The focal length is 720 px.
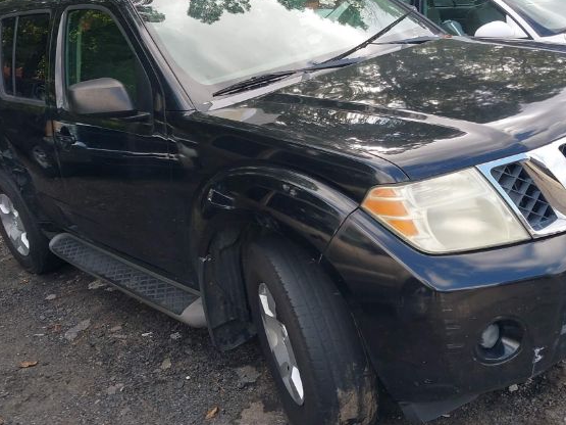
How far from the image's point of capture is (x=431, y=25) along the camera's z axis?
4.09 meters

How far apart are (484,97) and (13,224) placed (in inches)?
151

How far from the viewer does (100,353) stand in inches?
159

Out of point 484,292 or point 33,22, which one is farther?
point 33,22

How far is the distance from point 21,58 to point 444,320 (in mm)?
3353

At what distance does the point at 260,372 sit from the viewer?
356 cm

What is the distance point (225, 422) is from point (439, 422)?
0.93 meters

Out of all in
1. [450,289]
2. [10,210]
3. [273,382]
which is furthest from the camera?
[10,210]

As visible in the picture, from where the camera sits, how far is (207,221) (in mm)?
3006

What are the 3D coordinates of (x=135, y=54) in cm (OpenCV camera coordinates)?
(-70, -74, 338)

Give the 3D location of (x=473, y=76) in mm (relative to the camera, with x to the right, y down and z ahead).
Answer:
(799, -570, 2985)

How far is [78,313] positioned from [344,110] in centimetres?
262

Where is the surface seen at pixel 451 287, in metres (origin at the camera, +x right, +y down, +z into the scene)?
(0.52, 0.23, 2.23)

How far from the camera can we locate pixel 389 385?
8.15 ft

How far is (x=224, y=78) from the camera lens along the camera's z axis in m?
3.31

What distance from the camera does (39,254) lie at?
16.6ft

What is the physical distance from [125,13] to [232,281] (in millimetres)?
1412

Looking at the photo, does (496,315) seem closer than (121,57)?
Yes

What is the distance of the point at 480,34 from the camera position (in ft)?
14.2

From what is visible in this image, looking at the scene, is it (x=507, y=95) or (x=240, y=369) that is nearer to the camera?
(x=507, y=95)

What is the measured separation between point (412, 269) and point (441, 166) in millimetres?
352

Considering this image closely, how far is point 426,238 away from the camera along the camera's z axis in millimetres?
2305

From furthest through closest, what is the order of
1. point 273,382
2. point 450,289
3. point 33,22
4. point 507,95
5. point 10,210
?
point 10,210 → point 33,22 → point 273,382 → point 507,95 → point 450,289
